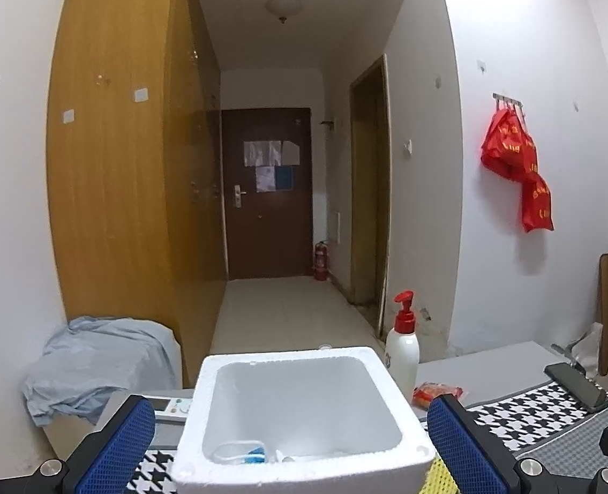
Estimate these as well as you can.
- Not the pixel distance, the real one: how far is pixel (175, 132) from pixel (69, 330) (m)?
- 1.05 m.
- Compute the depth of pixel (175, 132) in camera coordinates. Measure in m.
- 1.43 m.
- Estimate depth: pixel (309, 192). Measure in m.
- 3.91 m.
